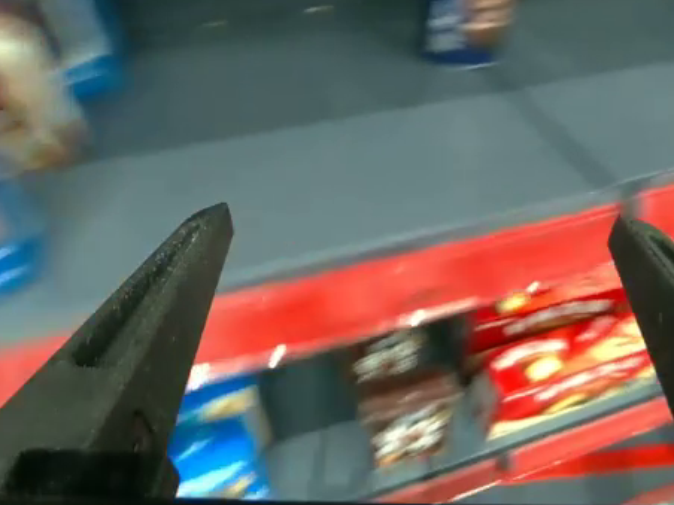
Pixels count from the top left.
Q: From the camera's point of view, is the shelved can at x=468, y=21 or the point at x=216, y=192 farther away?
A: the shelved can at x=468, y=21
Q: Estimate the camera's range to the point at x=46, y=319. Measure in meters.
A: about 0.225 meters
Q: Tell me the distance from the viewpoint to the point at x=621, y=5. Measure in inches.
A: about 16.5 inches
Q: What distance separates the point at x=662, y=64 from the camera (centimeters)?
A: about 34.4 centimeters
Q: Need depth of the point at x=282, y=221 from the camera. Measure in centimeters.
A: about 25.8 centimeters
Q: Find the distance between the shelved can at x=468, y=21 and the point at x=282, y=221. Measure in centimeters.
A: about 21.1 centimeters
